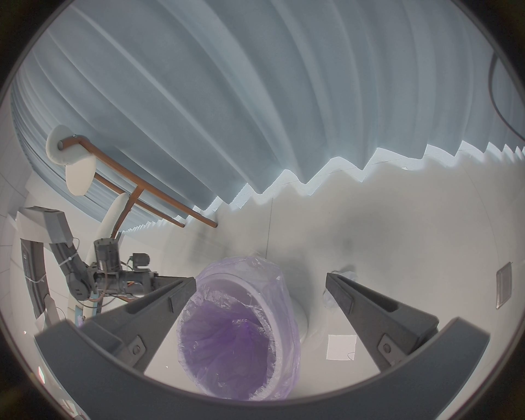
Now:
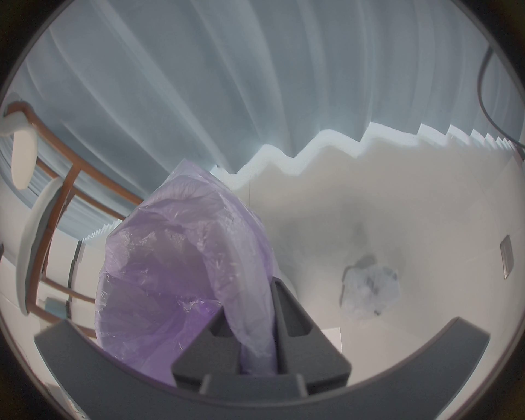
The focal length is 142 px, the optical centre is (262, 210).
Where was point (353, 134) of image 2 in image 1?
[357, 164]
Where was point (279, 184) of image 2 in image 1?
[294, 204]
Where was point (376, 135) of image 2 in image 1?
[381, 160]
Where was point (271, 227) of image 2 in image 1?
[284, 237]
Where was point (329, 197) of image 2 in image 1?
[329, 217]
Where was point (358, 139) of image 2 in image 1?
[362, 168]
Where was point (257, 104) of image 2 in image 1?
[276, 143]
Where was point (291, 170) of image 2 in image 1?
[304, 192]
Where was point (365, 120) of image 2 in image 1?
[367, 151]
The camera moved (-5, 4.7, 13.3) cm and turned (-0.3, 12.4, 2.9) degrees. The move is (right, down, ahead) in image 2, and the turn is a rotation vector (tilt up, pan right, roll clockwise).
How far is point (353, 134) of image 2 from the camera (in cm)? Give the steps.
Same point in image 1: (357, 164)
Lens distortion: too large to triangulate
Depth by eye ≈ 34.8 cm
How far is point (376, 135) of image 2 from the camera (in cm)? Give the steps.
Same point in image 1: (381, 160)
Lens distortion: too large to triangulate
Depth by eye ≈ 36.7 cm
